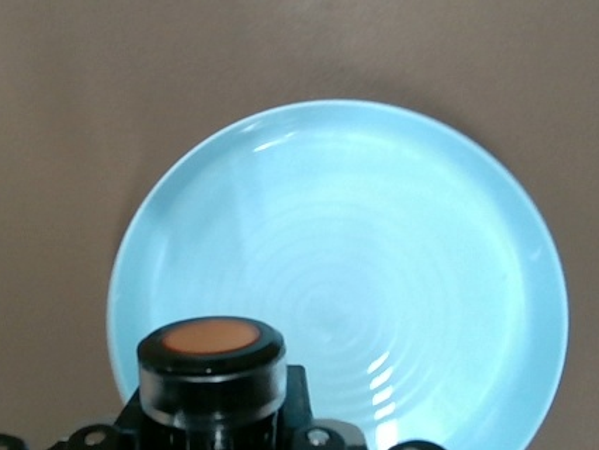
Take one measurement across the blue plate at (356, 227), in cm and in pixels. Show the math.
Actual span: about 17.8 cm
Edge pixels: (131, 224), (567, 321)
Apparent span = sqrt((567 - 131)^2 + (321 - 224)^2) = 447 px
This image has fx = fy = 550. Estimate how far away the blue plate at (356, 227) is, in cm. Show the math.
Distance = focal length * actual span / apparent span = 550 * 17.8 / 447 = 21.9 cm
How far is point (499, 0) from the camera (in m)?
0.217
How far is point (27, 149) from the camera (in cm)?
23.9
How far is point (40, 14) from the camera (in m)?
0.230
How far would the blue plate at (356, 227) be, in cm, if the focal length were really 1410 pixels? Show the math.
Distance = focal length * actual span / apparent span = 1410 * 17.8 / 447 = 56.1 cm
